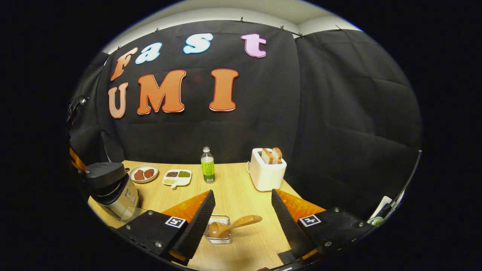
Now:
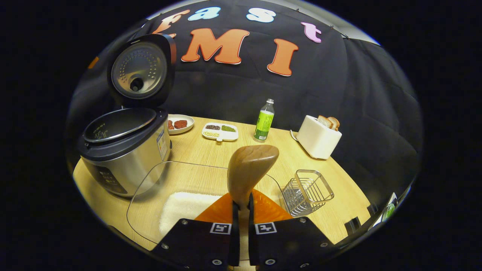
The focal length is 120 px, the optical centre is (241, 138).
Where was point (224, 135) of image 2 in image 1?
[179, 181]
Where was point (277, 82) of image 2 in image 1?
[223, 119]
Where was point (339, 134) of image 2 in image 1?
[284, 165]
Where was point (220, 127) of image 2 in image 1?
[178, 173]
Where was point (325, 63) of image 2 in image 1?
[272, 82]
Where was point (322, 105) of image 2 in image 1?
[278, 128]
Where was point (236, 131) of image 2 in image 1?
[189, 176]
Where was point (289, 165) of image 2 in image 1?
[231, 202]
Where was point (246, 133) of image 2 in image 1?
[200, 175]
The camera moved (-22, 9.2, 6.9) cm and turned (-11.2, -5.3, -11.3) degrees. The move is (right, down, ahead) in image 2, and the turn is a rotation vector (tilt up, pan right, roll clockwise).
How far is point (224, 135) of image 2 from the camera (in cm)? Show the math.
In image 1: (179, 181)
Lens distortion: too large to triangulate
Depth by eye ~ 49.1 cm
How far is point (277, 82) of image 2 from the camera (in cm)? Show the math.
In image 1: (223, 119)
Lens distortion: too large to triangulate
Depth by eye ~ 60.5 cm
